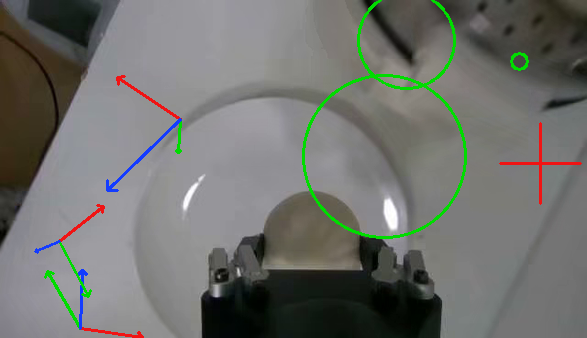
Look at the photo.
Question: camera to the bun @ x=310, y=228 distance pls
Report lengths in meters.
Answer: 0.213

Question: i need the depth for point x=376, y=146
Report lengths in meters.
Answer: 0.346

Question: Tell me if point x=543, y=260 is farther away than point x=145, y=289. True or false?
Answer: true

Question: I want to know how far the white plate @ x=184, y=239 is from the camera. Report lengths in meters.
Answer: 0.355

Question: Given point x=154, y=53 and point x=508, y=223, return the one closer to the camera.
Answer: point x=154, y=53

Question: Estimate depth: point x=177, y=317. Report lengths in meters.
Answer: 0.357

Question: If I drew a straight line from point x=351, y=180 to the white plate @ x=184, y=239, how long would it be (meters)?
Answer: 0.210

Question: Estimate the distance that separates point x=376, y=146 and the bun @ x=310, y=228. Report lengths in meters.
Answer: 0.170

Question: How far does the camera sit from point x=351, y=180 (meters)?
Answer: 0.361

